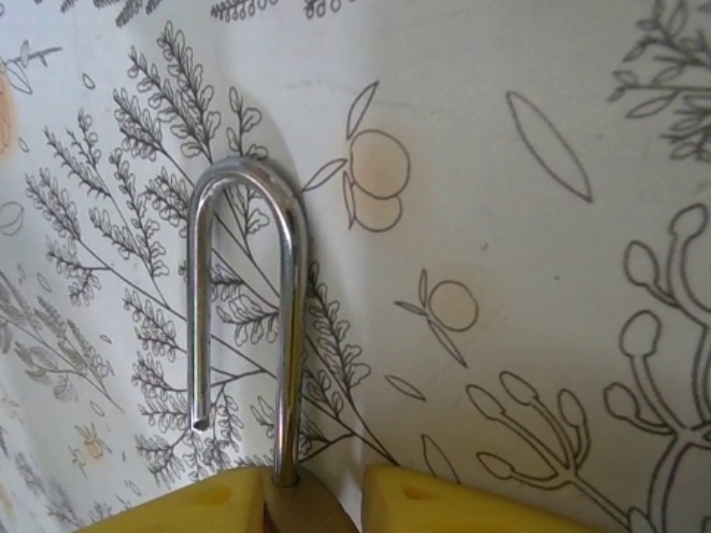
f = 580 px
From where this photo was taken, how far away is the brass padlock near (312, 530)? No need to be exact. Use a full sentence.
The brass padlock near (312, 530) appears at a camera distance of 9 cm.
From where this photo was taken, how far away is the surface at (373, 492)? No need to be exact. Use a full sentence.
The surface at (373, 492) appears at a camera distance of 8 cm.
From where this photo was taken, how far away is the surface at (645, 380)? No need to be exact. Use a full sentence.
The surface at (645, 380) appears at a camera distance of 6 cm.
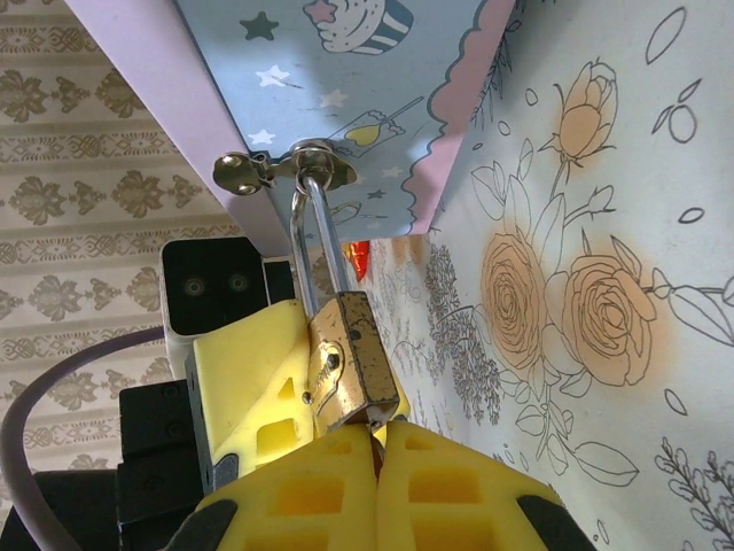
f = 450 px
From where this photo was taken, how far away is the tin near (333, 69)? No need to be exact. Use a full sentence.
The tin near (333, 69) appears at a camera distance of 10 cm.
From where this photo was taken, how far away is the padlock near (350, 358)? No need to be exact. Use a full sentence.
The padlock near (350, 358) appears at a camera distance of 9 cm.
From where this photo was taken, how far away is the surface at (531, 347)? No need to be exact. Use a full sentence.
The surface at (531, 347) appears at a camera distance of 12 cm.
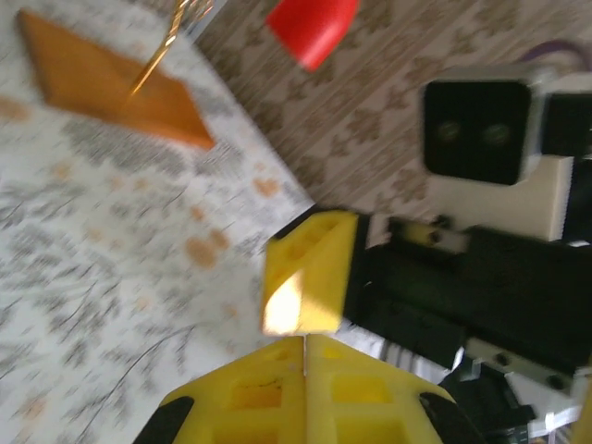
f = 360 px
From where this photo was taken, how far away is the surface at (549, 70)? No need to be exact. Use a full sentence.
The surface at (549, 70) appears at a camera distance of 12 cm.
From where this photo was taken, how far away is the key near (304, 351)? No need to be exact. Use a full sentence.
The key near (304, 351) appears at a camera distance of 8 cm.
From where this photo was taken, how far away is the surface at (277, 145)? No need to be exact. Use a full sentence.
The surface at (277, 145) appears at a camera distance of 75 cm.
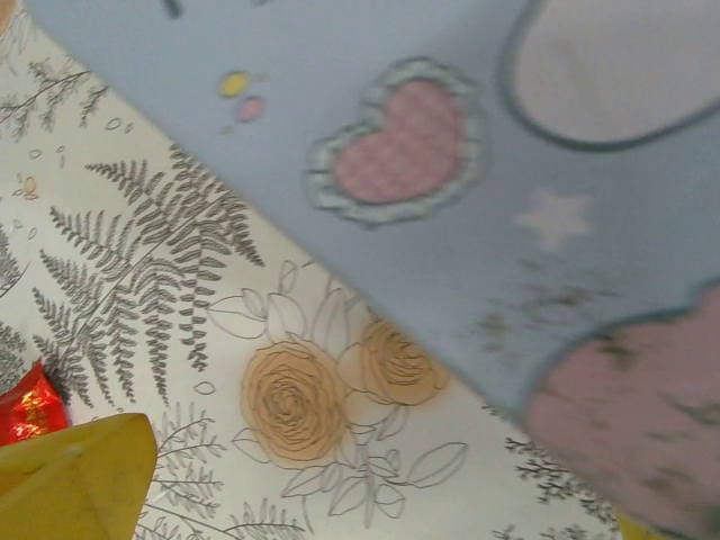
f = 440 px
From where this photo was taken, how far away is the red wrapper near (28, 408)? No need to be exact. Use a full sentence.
The red wrapper near (28, 408) appears at a camera distance of 18 cm.
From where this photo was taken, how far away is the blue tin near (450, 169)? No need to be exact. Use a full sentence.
The blue tin near (450, 169) appears at a camera distance of 4 cm.
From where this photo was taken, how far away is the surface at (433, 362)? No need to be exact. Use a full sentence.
The surface at (433, 362) appears at a camera distance of 12 cm.
